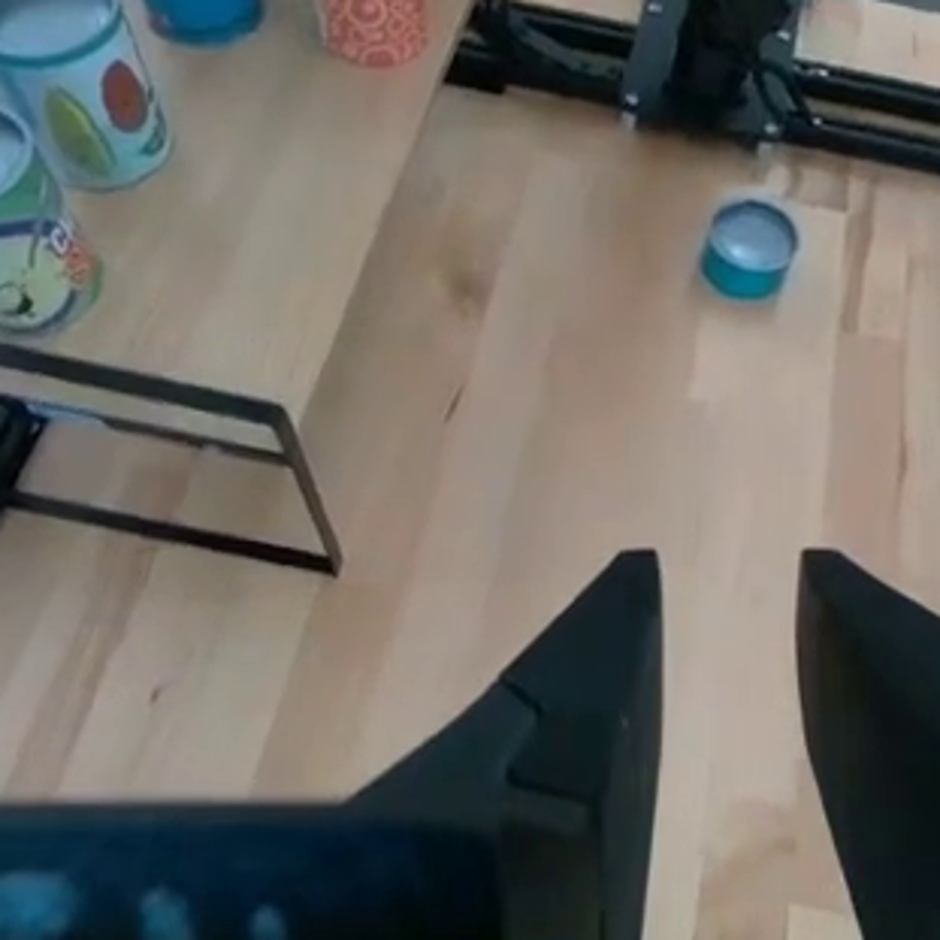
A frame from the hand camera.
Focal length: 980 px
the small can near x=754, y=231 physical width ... 60 mm.
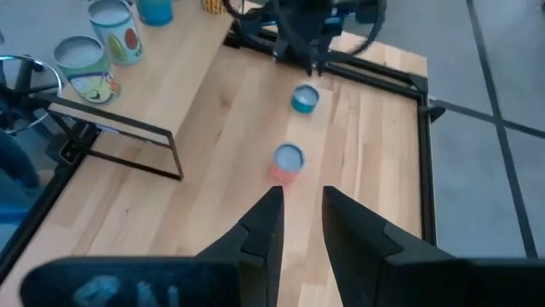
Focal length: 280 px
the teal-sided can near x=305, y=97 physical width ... 64 mm.
